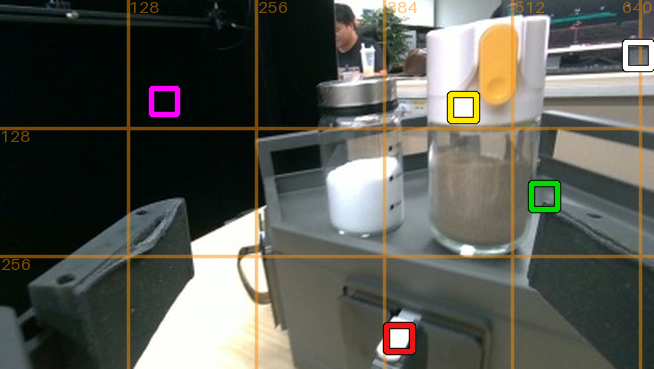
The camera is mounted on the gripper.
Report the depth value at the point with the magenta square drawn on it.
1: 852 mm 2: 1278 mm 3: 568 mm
2: 1278 mm
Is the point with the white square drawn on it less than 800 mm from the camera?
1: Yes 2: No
2: No
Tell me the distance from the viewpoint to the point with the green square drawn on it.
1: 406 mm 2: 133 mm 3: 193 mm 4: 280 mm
4: 280 mm
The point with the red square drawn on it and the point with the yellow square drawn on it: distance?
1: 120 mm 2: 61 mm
1: 120 mm
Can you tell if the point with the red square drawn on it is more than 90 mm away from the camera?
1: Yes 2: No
1: Yes
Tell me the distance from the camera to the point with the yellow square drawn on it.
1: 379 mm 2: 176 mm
2: 176 mm
